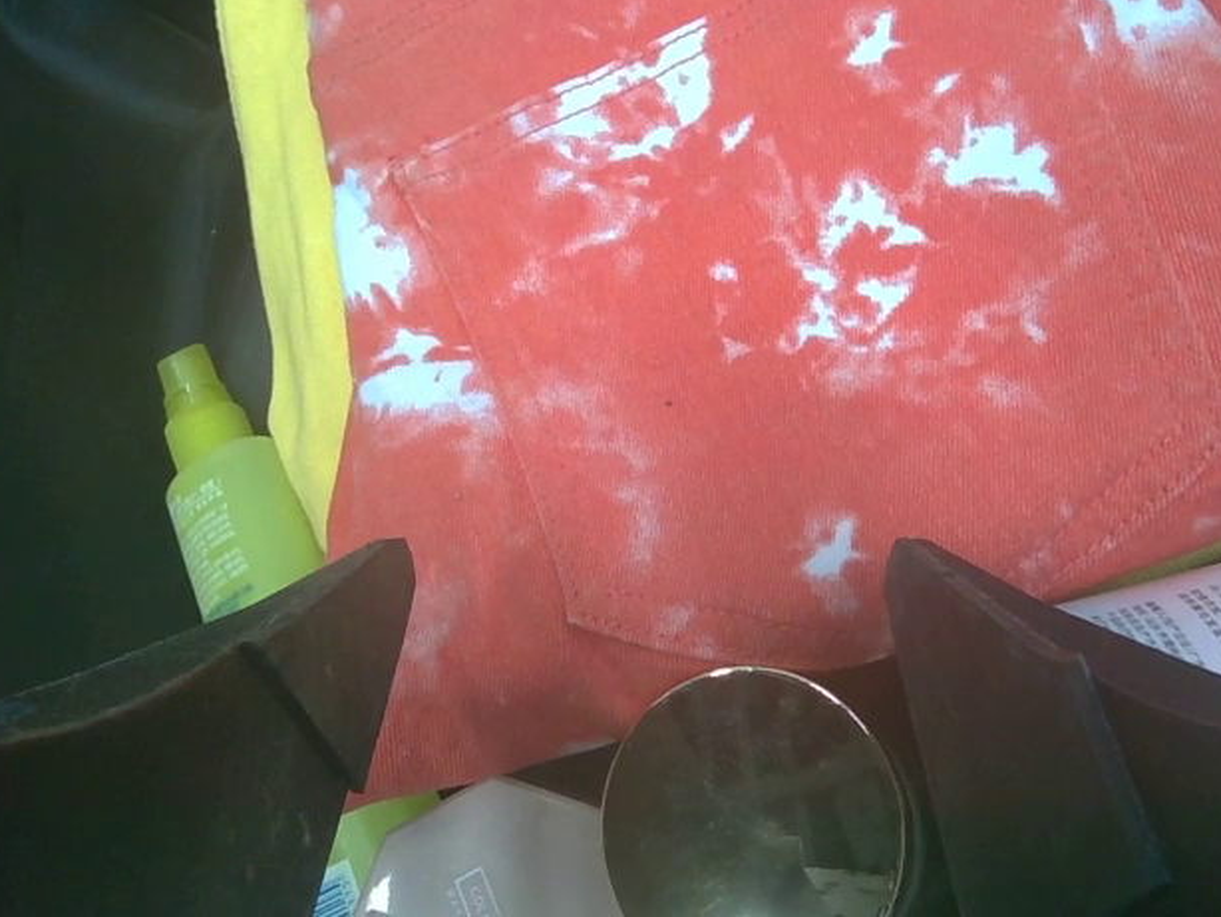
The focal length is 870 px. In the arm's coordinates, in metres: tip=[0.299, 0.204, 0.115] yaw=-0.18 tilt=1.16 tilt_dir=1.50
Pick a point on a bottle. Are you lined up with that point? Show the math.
Bottle: at (237, 514)
Going straight down, the gripper lands at: (672, 573)
Error right in the picture ≈ -0.125 m
Error up in the picture ≈ 0.024 m
Picture right, in the arm's axes = (cos(yaw), sin(yaw)) = (cos(-0.18), sin(-0.18)) = (0.984, -0.179)
Picture up, in the arm's axes = (-sin(yaw), cos(yaw)) = (0.179, 0.984)
Move = error right * picture right + error up * picture up = -0.125 * (0.984, -0.179) + 0.024 * (0.179, 0.984) = (-0.119, 0.046) m
Goal = tip + move = (0.299, 0.204) + (-0.119, 0.046) = (0.180, 0.250) m
Length of the move = sqrt((-0.119)^2 + 0.046^2) = 0.128 m
Lined up (within 0.02 m)? 0.128 >= 0.02, so no
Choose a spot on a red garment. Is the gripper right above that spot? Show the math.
Red garment: at (975, 255)
Going straight down, the gripper lands at: (672, 573)
Error right in the picture ≈ 0.064 m
Error up in the picture ≈ 0.062 m
Picture right, in the arm's axes = (cos(yaw), sin(yaw)) = (cos(-0.18), sin(-0.18)) = (0.984, -0.179)
Picture up, in the arm's axes = (-sin(yaw), cos(yaw)) = (0.179, 0.984)
Move = error right * picture right + error up * picture up = 0.064 * (0.984, -0.179) + 0.062 * (0.179, 0.984) = (0.074, 0.050) m
Goal = tip + move = (0.299, 0.204) + (0.074, 0.050) = (0.373, 0.254) m
Length of the move = sqrt(0.074^2 + 0.050^2) = 0.089 m
Lined up (within 0.02 m)? 0.089 >= 0.02, so no
